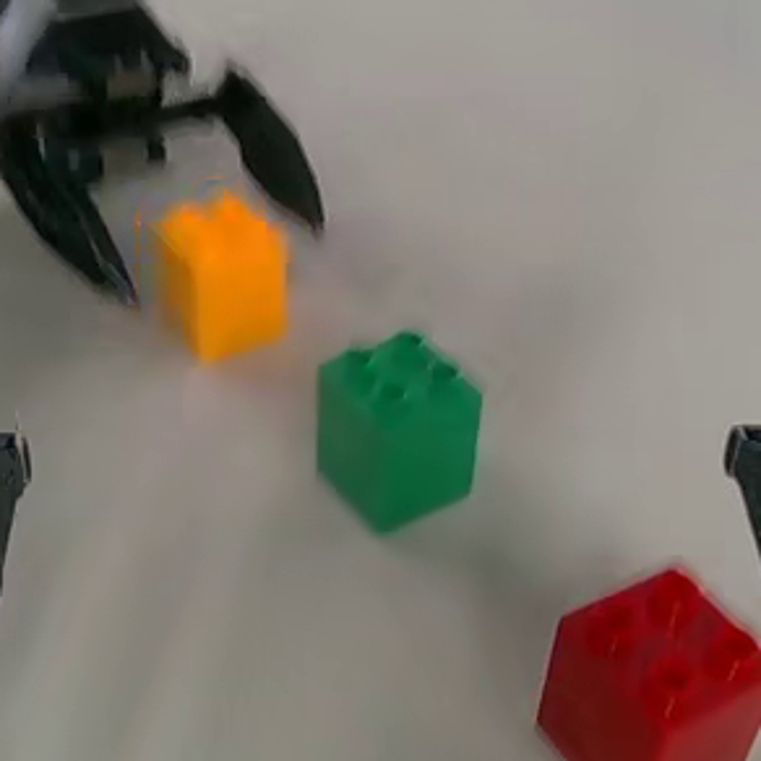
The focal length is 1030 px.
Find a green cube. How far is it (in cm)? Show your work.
Position in the image: (397, 407)
Edge pixels: (400, 334), (400, 525)
Size in the image = 525 - 334 = 191 px
Actual size ~ 5.0 cm
Depth = focal length * actual size / size in the image = 1030 * 5.0 / 191 = 27.0 cm
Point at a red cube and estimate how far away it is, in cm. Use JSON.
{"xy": [658, 694], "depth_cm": 18.8}
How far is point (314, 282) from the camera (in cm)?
35.8
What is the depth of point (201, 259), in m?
0.31
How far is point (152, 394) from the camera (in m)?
0.31
